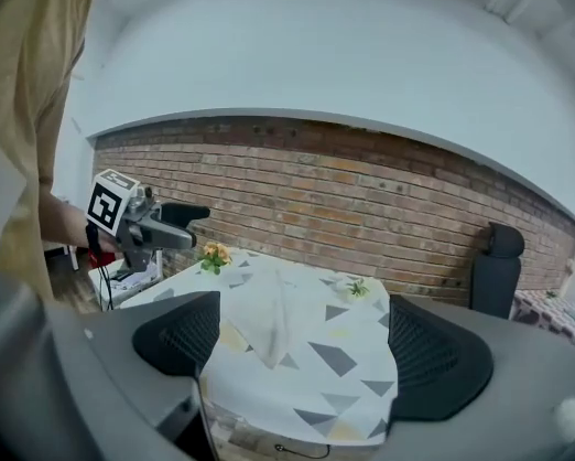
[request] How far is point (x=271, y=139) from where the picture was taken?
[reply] 727 mm
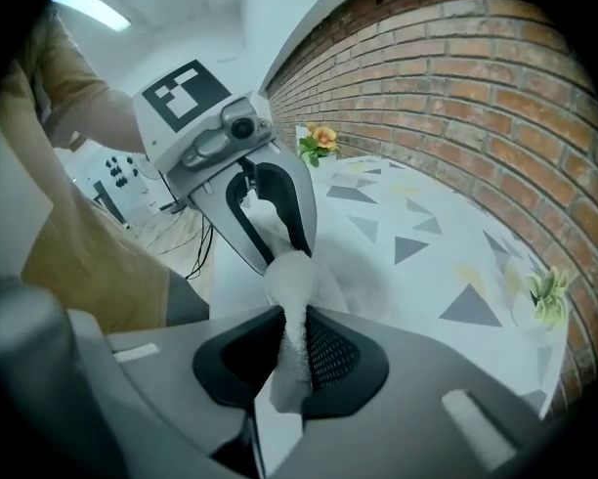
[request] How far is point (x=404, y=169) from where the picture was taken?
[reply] 398 mm
